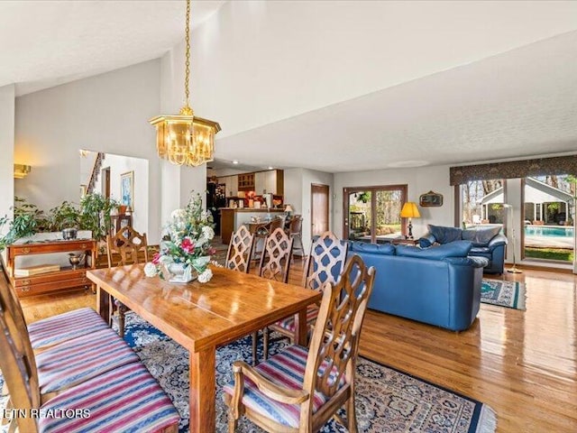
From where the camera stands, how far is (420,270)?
3.11 metres

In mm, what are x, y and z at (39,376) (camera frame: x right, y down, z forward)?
(-1205, 773, 1363)

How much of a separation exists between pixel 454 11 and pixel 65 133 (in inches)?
211

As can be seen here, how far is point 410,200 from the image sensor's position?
7477 millimetres

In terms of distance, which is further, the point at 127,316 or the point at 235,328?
the point at 127,316

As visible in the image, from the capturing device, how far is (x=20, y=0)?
2.21m

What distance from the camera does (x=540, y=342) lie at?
2766mm

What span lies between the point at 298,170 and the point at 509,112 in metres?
5.07

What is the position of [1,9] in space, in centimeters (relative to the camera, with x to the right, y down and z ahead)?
(-225, -162, 221)

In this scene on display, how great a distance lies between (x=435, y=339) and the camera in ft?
9.32

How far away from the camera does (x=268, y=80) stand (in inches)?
141

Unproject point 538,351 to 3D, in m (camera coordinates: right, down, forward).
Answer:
(2.30, 1.24, 2.59)

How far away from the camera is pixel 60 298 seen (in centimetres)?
404

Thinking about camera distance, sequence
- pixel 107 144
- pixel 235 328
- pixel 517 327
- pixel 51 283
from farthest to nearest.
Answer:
1. pixel 107 144
2. pixel 51 283
3. pixel 517 327
4. pixel 235 328

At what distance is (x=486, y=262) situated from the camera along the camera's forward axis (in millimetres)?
4234

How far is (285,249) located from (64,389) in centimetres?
177

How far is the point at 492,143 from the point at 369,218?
4.01 m

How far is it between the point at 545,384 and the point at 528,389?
183 millimetres

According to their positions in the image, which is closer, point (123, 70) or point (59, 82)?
point (59, 82)

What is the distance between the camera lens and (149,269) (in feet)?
6.93

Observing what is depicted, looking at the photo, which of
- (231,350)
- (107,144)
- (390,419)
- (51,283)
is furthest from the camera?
(107,144)

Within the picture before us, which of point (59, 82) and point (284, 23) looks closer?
point (284, 23)

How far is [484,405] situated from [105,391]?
2253mm
